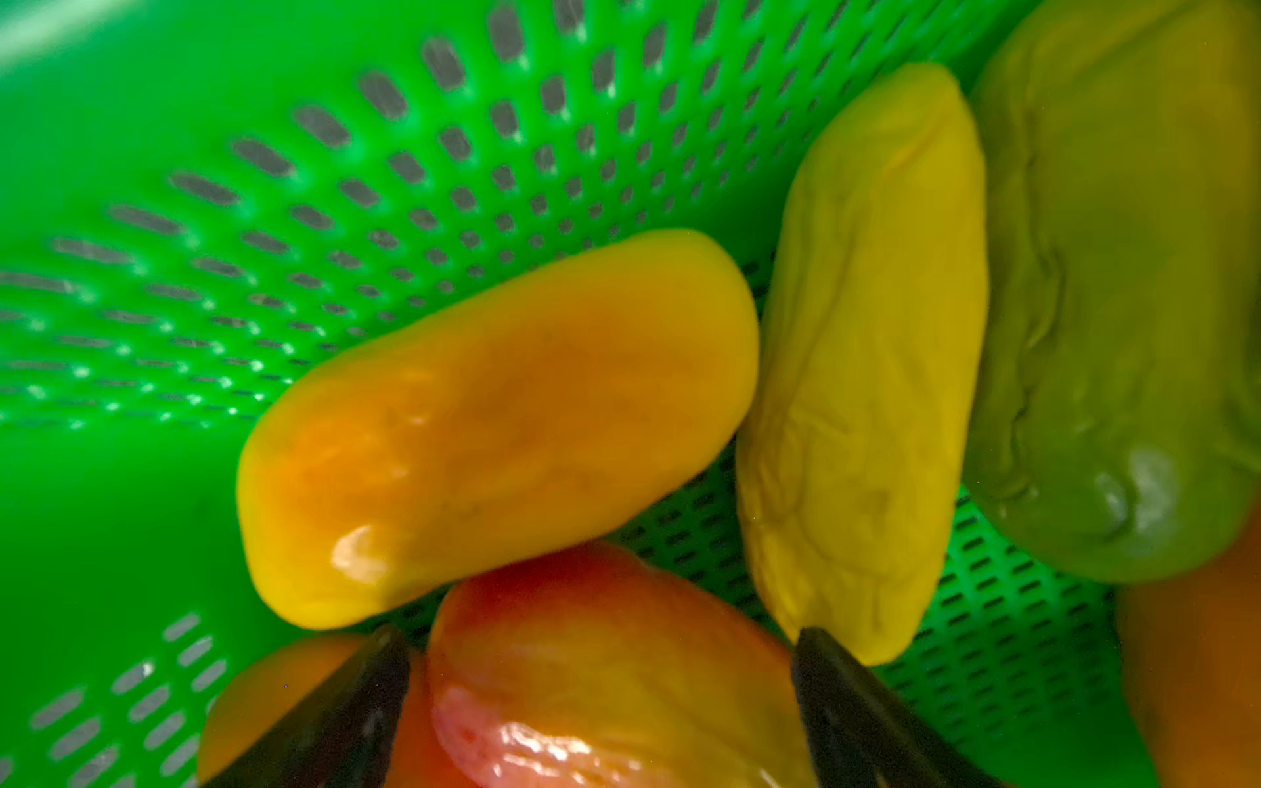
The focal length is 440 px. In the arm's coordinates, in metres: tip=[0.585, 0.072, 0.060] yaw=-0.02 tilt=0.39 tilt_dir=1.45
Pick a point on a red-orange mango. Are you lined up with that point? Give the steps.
Red-orange mango: at (600, 683)
Where the gripper would land: (610, 646)
Error right in the picture ≈ -0.002 m
Error up in the picture ≈ -0.001 m
Picture right, in the arm's axes = (cos(yaw), sin(yaw)) = (cos(-0.02), sin(-0.02)) = (1.000, -0.020)
Picture up, in the arm's axes = (-sin(yaw), cos(yaw)) = (0.020, 1.000)
Move = error right × picture right + error up × picture up = -0.002 × (1.000, -0.020) + (-0.001) × (0.020, 1.000) = (-0.002, -0.001) m
Goal = tip + move = (0.585, 0.072) + (-0.002, -0.001) = (0.583, 0.071) m
Length of the move = √((-0.002)² + (-0.001)²) = 0.002 m
Lined up (within 0.02 m)? 0.002 < 0.02, so yes
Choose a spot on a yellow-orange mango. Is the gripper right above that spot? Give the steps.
Yellow-orange mango: at (498, 423)
Where the gripper would land: (610, 646)
Error right in the picture ≈ -0.021 m
Error up in the picture ≈ 0.047 m
Picture right, in the arm's axes = (cos(yaw), sin(yaw)) = (cos(-0.02), sin(-0.02)) = (1.000, -0.020)
Picture up, in the arm's axes = (-sin(yaw), cos(yaw)) = (0.020, 1.000)
Move = error right × picture right + error up × picture up = -0.021 × (1.000, -0.020) + 0.047 × (0.020, 1.000) = (-0.020, 0.047) m
Goal = tip + move = (0.585, 0.072) + (-0.020, 0.047) = (0.565, 0.119) m
Length of the move = √((-0.020)² + 0.047²) = 0.051 m
Lined up (within 0.02 m)? 0.051 ≥ 0.02, so no
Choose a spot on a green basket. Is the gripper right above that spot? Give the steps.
Green basket: at (203, 203)
Where the gripper would land: (610, 646)
Error right in the picture ≈ -0.061 m
Error up in the picture ≈ 0.078 m
Picture right, in the arm's axes = (cos(yaw), sin(yaw)) = (cos(-0.02), sin(-0.02)) = (1.000, -0.020)
Picture up, in the arm's axes = (-sin(yaw), cos(yaw)) = (0.020, 1.000)
Move = error right × picture right + error up × picture up = -0.061 × (1.000, -0.020) + 0.078 × (0.020, 1.000) = (-0.059, 0.079) m
Goal = tip + move = (0.585, 0.072) + (-0.059, 0.079) = (0.526, 0.151) m
Length of the move = √((-0.059)² + 0.079²) = 0.099 m
Lined up (within 0.02 m)? 0.099 ≥ 0.02, so no
